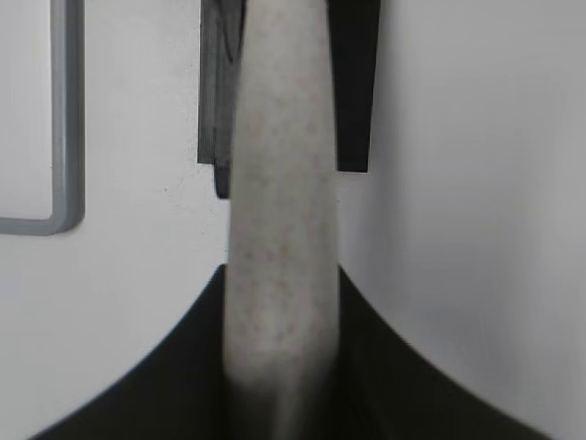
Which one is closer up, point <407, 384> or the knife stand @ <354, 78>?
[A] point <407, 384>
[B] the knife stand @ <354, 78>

A

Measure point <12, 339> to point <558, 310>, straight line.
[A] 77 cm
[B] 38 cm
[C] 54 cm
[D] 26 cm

D

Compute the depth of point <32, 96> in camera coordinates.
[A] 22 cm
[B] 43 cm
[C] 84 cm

A

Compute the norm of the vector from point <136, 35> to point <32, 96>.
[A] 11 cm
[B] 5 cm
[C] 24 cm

B

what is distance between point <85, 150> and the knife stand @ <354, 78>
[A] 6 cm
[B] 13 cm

B

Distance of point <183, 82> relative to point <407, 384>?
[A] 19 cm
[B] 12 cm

A

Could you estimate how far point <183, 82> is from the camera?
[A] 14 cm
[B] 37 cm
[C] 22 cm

C

